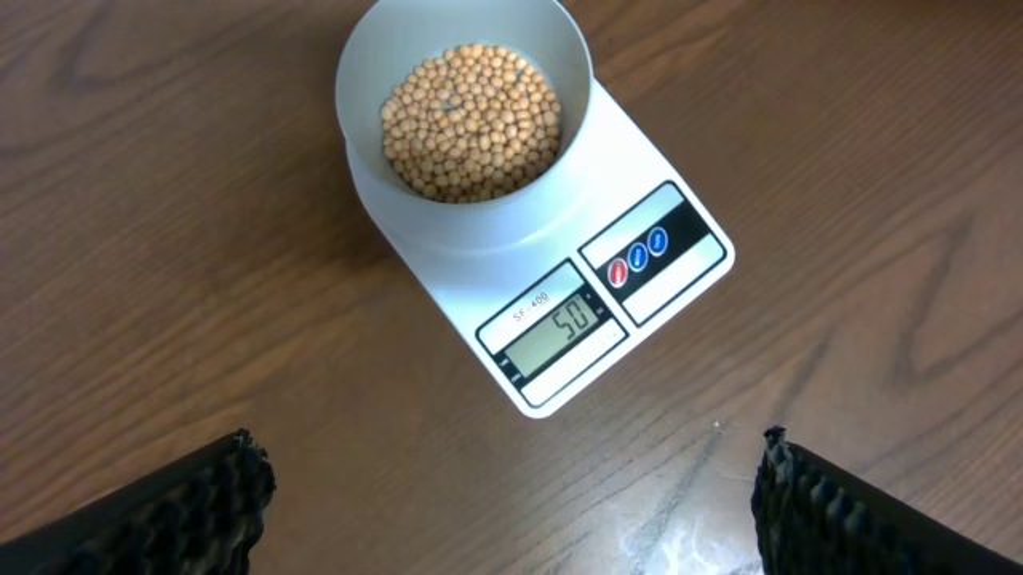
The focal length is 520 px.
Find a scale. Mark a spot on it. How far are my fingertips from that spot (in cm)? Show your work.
Where the fingertips would meet: at (510, 472), depth ~ 9.5 cm
Scale: at (560, 269), depth ~ 28.7 cm
Forward = object depth - fingertip depth = 28.7 - 9.5 = 19.2 cm
Right of the fingertips ~ 2.5 cm
Down from the fingertips ~ -4.4 cm
Straight-line distance = sqrt(forward**2 + right**2 + down**2) = sqrt(19.2**2 + 2.5**2 + (-4.4)**2) = 19.9 cm
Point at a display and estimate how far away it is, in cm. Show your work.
Pixel: (569, 320)
Opposite edges: (514, 363), (589, 306)
Span in pixels = sqrt((589 - 514)**2 + (363 - 306)**2) = 94 px
Physical span ~ 5.2 cm
Depth = focal length * physical span / span in pixels = 520 * 5.2 / 94 = 28.8 cm
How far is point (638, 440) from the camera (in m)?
0.29
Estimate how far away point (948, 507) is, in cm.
28.3
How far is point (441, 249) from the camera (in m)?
0.28
